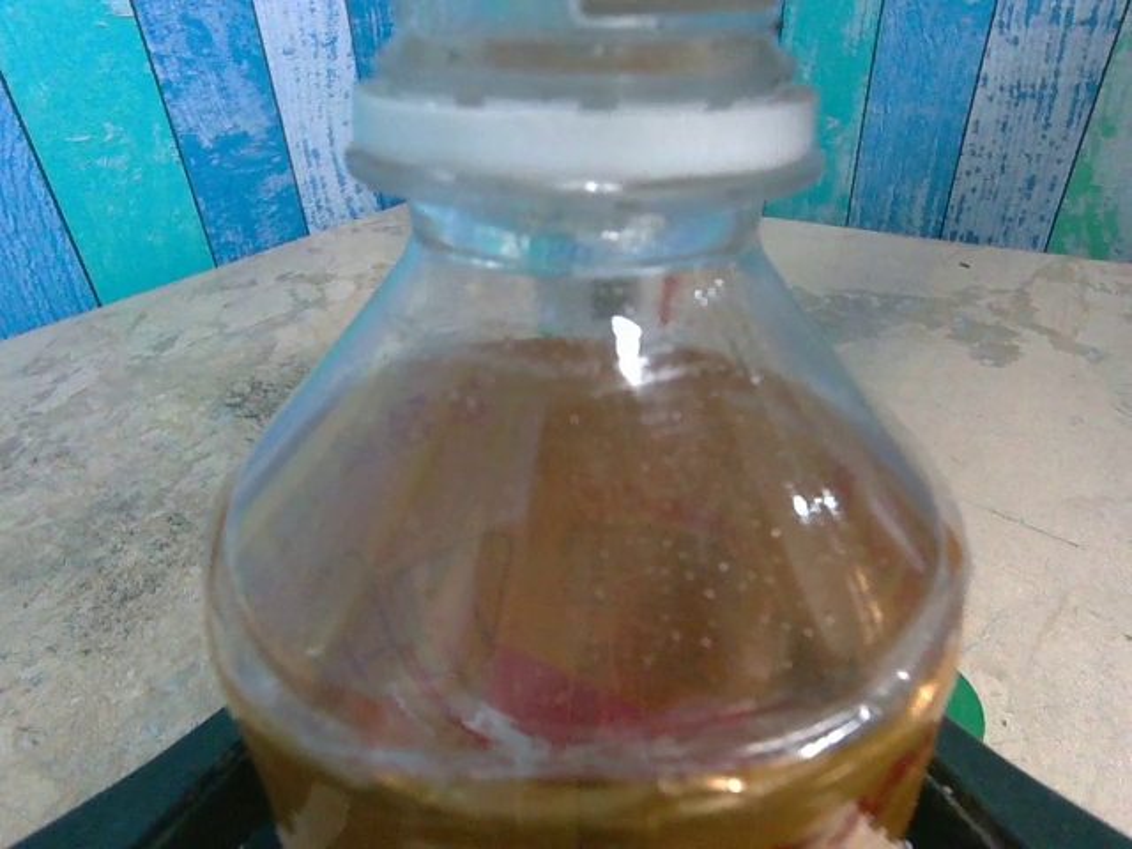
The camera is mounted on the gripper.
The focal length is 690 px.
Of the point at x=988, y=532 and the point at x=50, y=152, the point at x=50, y=152 is higher.
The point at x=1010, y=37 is 14.0 cm above the table.
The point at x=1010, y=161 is 5.2 cm above the table.
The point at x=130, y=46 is 15.4 cm above the table.
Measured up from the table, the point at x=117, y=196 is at 6.3 cm.
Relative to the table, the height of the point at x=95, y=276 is 1.6 cm.
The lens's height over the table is 17.5 cm.
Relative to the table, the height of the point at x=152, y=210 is 4.9 cm.
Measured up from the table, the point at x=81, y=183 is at 7.6 cm.
